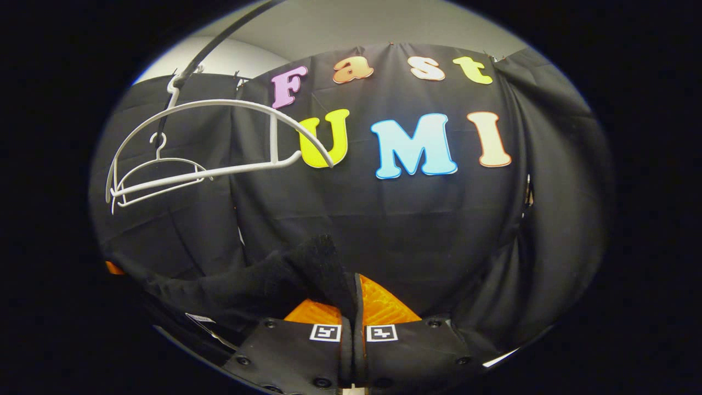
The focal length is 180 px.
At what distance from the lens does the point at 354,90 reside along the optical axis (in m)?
0.699

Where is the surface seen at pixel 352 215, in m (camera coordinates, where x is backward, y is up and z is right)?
(-0.739, -0.065, -0.003)

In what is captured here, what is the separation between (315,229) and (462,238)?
64.8 cm

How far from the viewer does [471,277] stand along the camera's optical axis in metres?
0.619

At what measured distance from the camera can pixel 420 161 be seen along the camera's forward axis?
63.7 centimetres

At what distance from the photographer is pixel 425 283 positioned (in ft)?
2.093

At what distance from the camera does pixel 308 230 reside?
2.624ft

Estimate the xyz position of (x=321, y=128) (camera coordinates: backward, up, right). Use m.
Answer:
(-0.771, 0.402, -0.155)

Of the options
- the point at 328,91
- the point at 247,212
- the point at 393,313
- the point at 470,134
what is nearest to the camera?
the point at 393,313

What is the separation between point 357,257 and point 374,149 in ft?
1.727

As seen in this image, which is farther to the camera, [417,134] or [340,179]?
[340,179]

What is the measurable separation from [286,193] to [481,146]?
0.932 meters

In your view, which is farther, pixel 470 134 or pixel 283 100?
pixel 283 100

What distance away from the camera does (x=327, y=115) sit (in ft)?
2.466

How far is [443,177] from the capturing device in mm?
608

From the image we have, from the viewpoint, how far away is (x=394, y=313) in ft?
0.257

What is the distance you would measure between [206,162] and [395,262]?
4.219 feet

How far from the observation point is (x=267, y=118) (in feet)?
2.821

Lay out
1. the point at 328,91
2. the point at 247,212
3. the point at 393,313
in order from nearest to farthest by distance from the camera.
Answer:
1. the point at 393,313
2. the point at 328,91
3. the point at 247,212

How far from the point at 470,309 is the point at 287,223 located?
43.38 inches

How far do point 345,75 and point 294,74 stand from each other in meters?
0.352

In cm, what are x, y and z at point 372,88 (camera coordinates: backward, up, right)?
(-67.3, 61.7, 9.1)

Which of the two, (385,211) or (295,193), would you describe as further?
(295,193)
